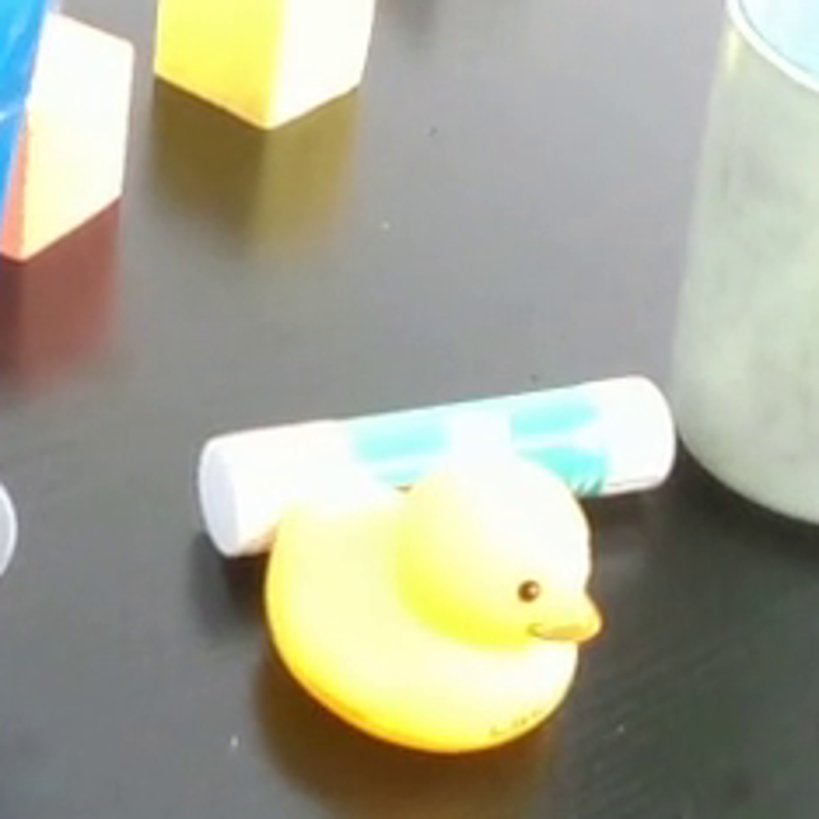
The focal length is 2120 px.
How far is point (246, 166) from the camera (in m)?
0.471
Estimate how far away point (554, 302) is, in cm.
43.4
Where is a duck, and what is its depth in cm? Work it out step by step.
Position in the image: (428, 610)
Endpoints: (272, 628), (584, 589)
Apparent span = sqrt((584 - 272)^2 + (628 - 589)^2) = 314 px
True span ≈ 4.8 cm
Depth = focal length * true span / apparent span = 2120 * 4.8 / 314 = 32.4 cm
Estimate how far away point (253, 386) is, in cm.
39.9
